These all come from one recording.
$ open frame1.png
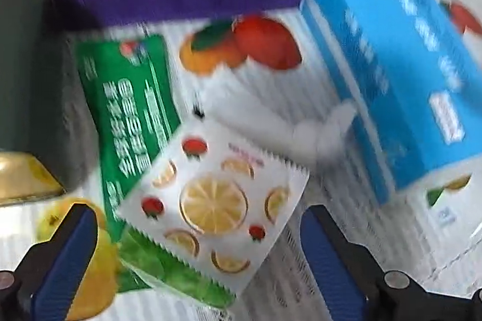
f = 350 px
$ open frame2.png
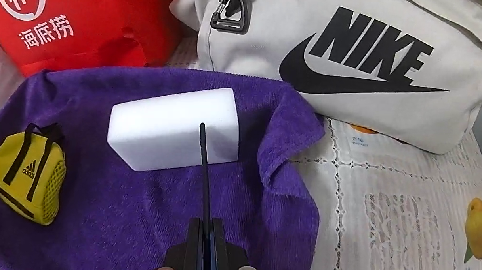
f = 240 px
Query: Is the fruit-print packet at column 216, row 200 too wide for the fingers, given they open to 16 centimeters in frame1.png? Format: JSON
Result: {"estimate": false}
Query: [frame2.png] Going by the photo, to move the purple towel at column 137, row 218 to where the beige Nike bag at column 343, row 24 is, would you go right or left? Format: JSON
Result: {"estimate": "right"}
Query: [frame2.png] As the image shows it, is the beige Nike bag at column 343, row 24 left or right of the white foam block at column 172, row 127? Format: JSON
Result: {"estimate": "right"}
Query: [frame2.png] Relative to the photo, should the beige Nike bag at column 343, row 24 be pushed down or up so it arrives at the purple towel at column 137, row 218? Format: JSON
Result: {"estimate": "down"}
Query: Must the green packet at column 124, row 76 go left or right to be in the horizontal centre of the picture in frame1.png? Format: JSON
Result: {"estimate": "right"}
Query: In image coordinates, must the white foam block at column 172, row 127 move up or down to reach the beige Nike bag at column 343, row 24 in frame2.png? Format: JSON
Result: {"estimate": "up"}
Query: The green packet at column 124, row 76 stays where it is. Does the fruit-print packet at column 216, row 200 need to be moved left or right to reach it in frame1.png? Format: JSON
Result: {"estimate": "left"}
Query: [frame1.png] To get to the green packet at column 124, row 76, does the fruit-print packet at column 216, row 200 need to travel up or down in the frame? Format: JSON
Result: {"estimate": "up"}
